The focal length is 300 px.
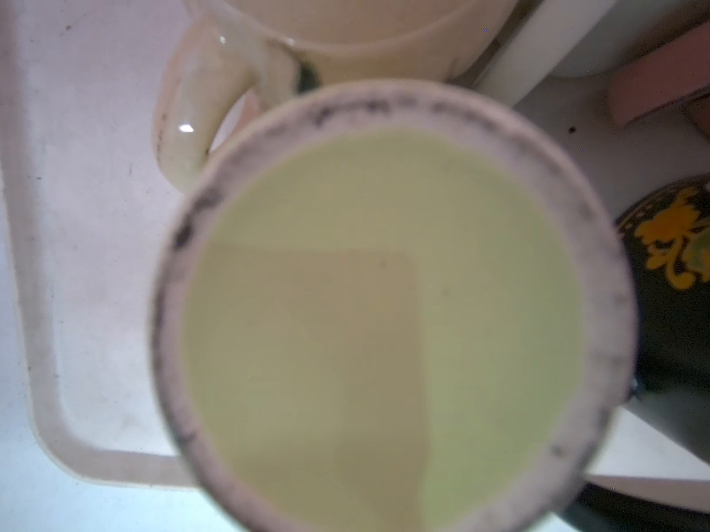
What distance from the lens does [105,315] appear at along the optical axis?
13.8 centimetres

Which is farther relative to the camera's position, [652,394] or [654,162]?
[654,162]

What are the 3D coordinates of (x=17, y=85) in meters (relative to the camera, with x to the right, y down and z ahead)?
(-0.155, -0.078, 0.123)

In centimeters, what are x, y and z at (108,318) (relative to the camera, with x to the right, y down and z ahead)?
(-12.3, 2.4, 13.8)

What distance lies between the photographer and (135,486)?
14.2 cm

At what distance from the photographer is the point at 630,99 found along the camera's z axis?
10.5 centimetres

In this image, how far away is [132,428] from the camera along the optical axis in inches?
5.74

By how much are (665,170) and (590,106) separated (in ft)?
0.133

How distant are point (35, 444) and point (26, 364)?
0.153ft

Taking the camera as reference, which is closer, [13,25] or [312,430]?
[312,430]

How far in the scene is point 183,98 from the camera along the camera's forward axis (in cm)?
7.0

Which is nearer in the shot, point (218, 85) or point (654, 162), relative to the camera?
point (218, 85)

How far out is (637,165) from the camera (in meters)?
0.135

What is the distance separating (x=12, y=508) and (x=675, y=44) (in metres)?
0.346

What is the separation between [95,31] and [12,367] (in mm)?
165

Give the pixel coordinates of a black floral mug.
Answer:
(705, 299)

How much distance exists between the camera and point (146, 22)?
0.122m

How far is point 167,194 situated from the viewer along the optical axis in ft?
0.430
